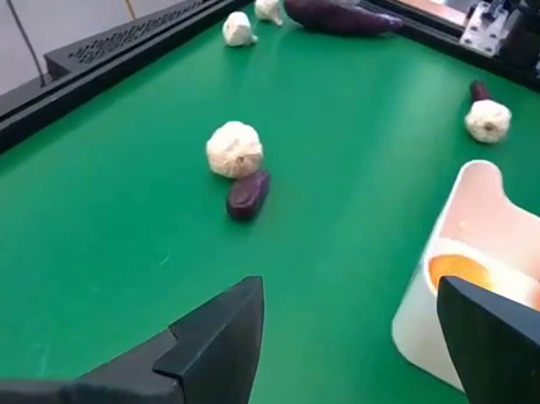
Question: If the arms must not cross, with one working from the image's left and the other from its right, which object goes to the left arm, the whitish garlic-like bulb at pixel (489, 118) or the whitish garlic bulb at pixel (233, 149)?
Answer: The whitish garlic bulb

Question: If you removed whichever of the whitish garlic-like bulb at pixel (489, 118) or the whitish garlic bulb at pixel (233, 149) is further left in the image, which would remain?
Answer: The whitish garlic-like bulb

